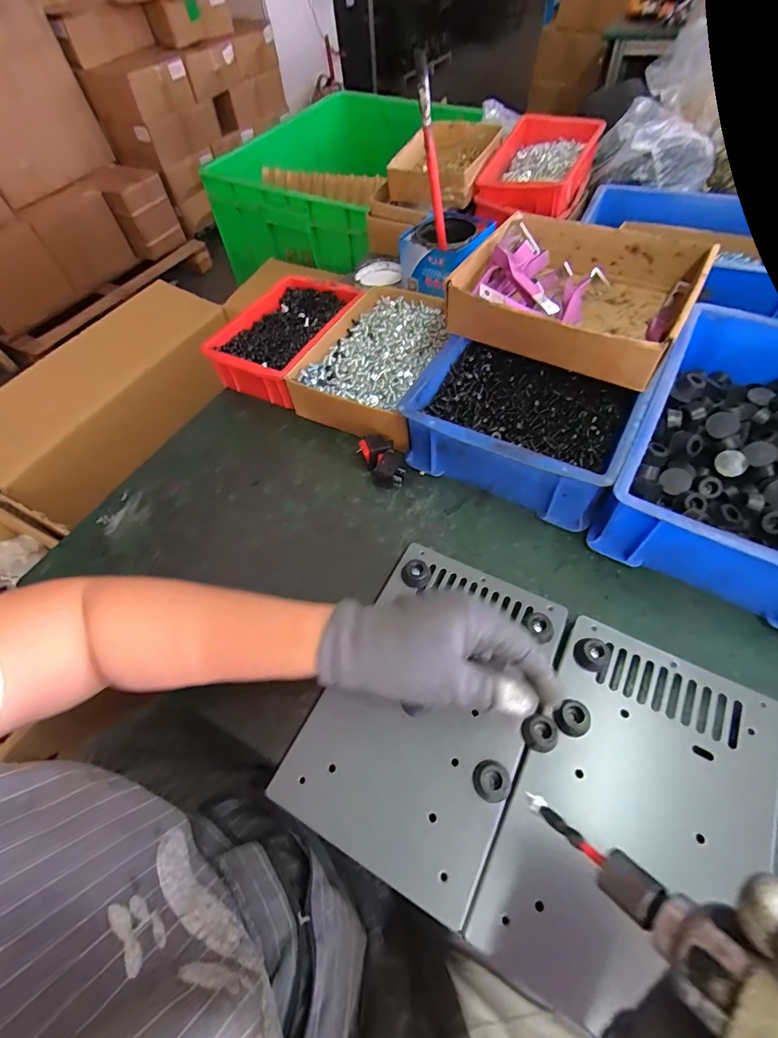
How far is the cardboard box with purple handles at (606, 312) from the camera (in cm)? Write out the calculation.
Opposite edges: (465, 259), (683, 325)
Real size ~ 23.8 cm
Size in the image = sqrt((683 - 465)**2 + (325 - 259)**2) = 228 px
Focal length ~ 440 px
Distance = focal length * real size / size in the image = 440 * 23.8 / 228 = 45.9 cm
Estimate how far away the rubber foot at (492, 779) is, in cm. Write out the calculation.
Opposite edges: (491, 760), (491, 803)
Real size ~ 3.0 cm
Size in the image = 803 - 760 = 43 px
Distance = focal length * real size / size in the image = 440 * 3.0 / 43 = 30.7 cm
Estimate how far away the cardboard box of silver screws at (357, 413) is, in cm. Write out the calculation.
Opposite edges: (398, 289), (359, 438)
Real size ~ 19.3 cm
Size in the image = sqrt((398 - 359)**2 + (438 - 289)**2) = 154 px
Distance = focal length * real size / size in the image = 440 * 19.3 / 154 = 55.1 cm
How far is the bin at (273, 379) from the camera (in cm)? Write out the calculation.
Opposite edges: (307, 277), (237, 391)
Real size ~ 18.2 cm
Size in the image = sqrt((307 - 237)**2 + (391 - 277)**2) = 134 px
Distance = focal length * real size / size in the image = 440 * 18.2 / 134 = 59.8 cm
